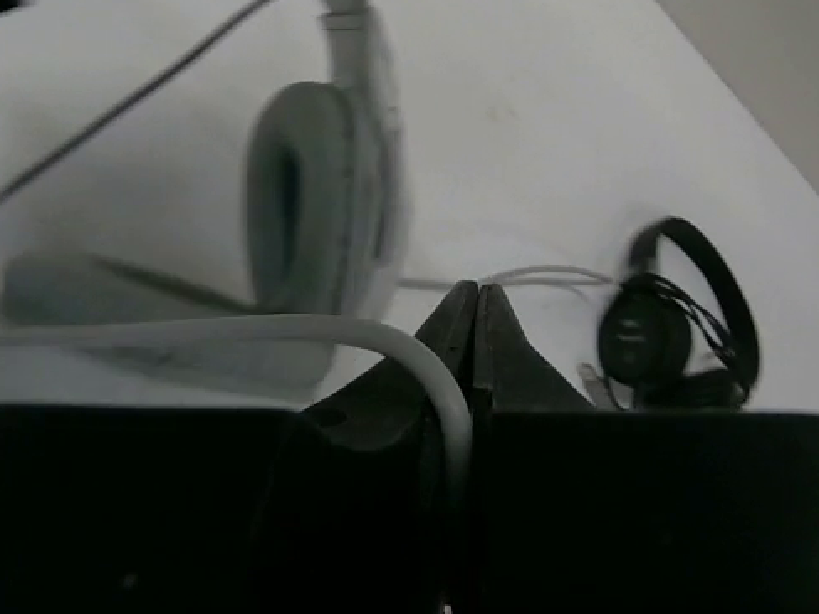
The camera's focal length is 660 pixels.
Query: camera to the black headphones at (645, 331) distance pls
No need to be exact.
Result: 46 centimeters.
